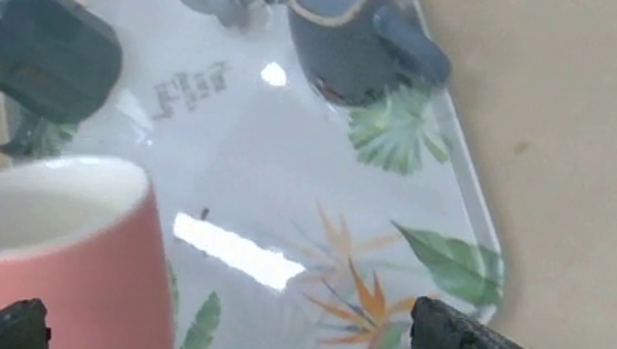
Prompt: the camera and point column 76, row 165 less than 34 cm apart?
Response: yep

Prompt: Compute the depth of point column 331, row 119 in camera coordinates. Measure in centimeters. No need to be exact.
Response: 46 cm

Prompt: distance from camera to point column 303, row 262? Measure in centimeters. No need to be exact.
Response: 44 cm

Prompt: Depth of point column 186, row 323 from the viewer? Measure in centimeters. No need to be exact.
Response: 45 cm

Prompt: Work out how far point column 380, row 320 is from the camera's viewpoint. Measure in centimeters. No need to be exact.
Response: 42 cm

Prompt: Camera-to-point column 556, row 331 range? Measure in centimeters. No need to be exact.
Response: 40 cm

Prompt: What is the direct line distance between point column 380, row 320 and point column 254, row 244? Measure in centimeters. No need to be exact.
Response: 9 cm

